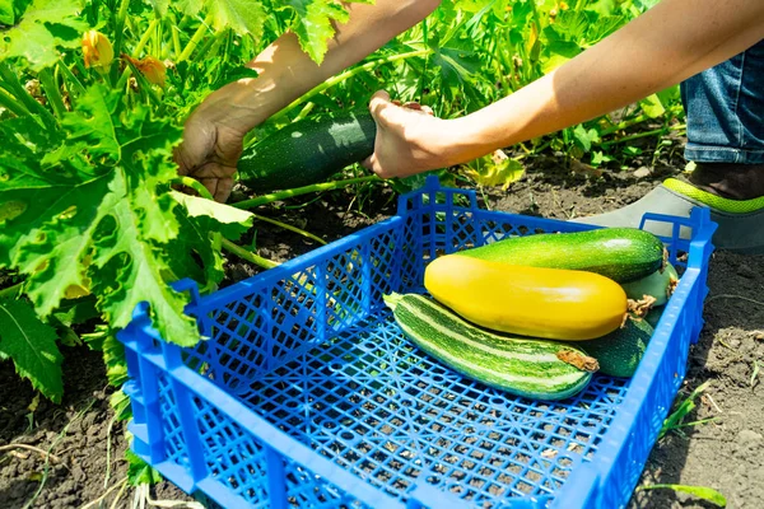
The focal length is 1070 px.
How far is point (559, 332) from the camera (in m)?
1.106
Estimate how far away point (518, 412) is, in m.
1.100
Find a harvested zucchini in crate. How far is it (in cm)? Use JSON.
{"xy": [581, 251], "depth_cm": 115.5}
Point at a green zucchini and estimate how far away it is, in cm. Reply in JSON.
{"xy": [492, 353], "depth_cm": 112.5}
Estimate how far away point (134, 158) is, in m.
0.969
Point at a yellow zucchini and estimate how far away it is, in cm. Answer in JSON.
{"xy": [529, 298], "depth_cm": 111.1}
